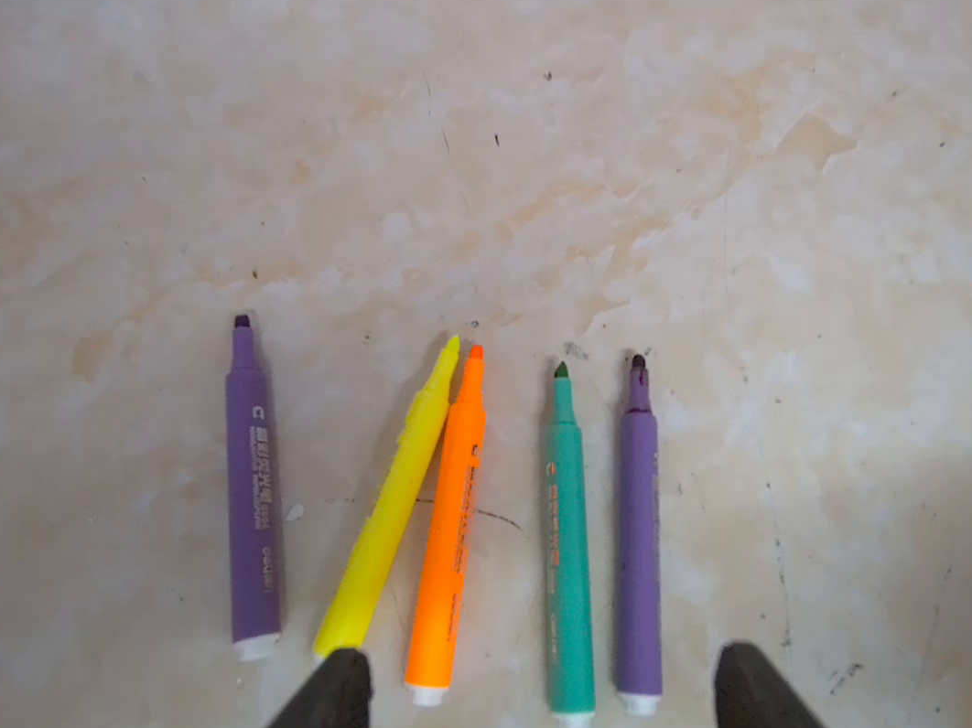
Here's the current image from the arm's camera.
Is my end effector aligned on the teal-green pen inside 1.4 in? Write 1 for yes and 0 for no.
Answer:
0
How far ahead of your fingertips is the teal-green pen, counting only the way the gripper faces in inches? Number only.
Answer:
4
